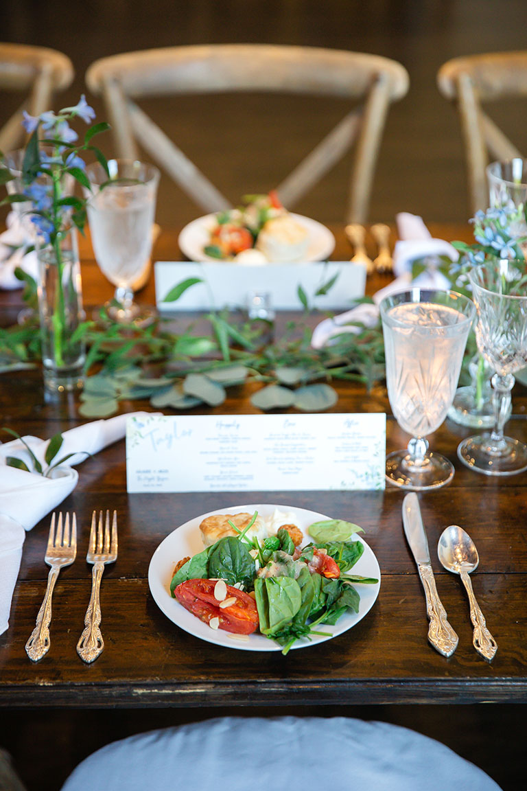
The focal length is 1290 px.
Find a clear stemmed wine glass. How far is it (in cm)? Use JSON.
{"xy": [423, 376], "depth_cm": 119.4}
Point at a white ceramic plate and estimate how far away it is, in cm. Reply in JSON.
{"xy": [256, 641], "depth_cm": 101.0}
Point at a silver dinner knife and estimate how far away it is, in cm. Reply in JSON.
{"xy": [427, 577], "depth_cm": 109.1}
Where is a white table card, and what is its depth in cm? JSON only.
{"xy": [254, 453], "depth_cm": 120.0}
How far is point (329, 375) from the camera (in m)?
1.390
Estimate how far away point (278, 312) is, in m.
1.564
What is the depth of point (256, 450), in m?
1.199
